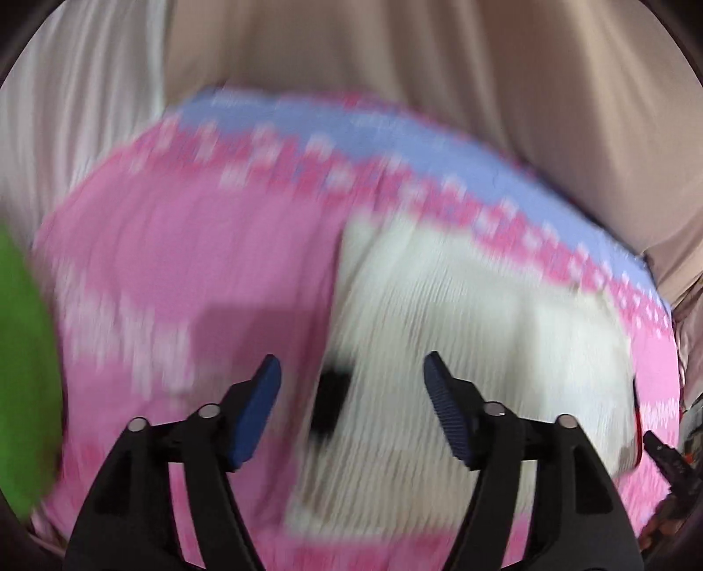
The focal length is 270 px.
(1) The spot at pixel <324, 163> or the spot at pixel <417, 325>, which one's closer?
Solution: The spot at pixel <417, 325>.
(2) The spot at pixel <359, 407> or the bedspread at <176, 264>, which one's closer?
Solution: The spot at pixel <359, 407>.
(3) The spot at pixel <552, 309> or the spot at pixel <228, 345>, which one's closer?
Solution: The spot at pixel <228, 345>.
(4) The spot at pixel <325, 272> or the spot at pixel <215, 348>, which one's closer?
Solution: The spot at pixel <215, 348>.
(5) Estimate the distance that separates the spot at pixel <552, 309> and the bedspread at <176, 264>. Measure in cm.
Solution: Around 35.8 cm.
